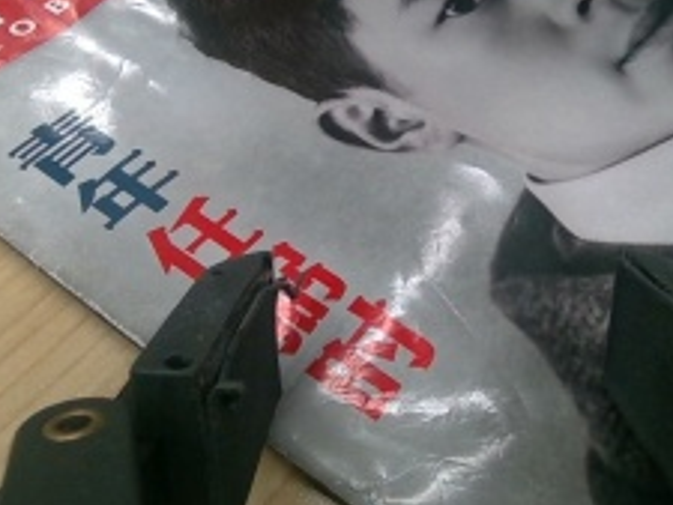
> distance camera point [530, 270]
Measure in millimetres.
116 millimeters
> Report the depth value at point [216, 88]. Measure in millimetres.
147 millimeters
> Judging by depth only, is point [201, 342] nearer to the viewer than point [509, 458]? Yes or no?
yes
